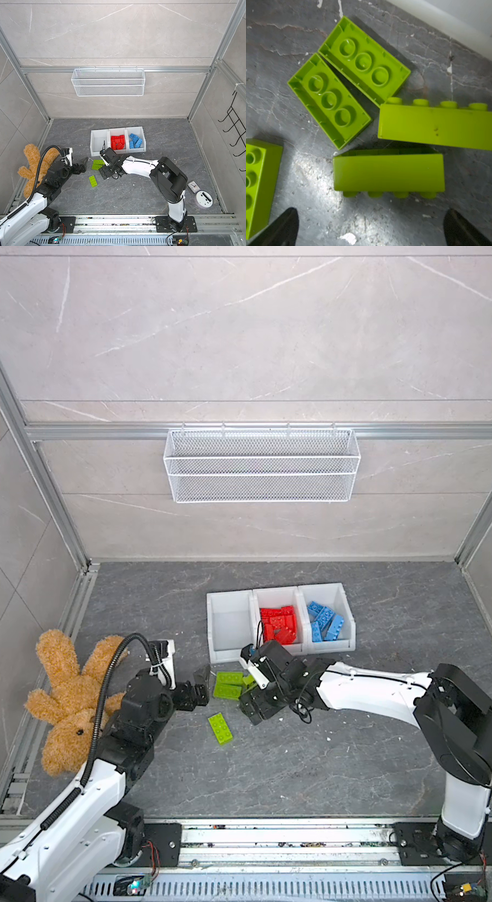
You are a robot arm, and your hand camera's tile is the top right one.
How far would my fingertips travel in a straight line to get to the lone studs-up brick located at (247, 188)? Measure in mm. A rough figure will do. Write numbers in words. Ninety-five millimetres.
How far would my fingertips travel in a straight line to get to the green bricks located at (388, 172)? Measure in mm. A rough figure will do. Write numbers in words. Twenty-five millimetres.
